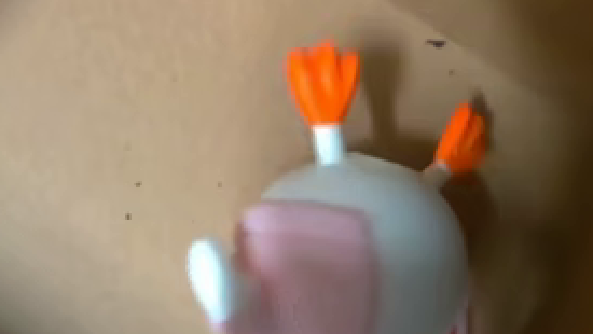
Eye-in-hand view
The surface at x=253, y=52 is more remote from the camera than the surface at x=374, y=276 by six centimetres.
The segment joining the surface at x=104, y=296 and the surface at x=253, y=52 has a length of eight centimetres.
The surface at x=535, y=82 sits nineteen centimetres from the camera.
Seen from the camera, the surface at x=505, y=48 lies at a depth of eighteen centimetres.
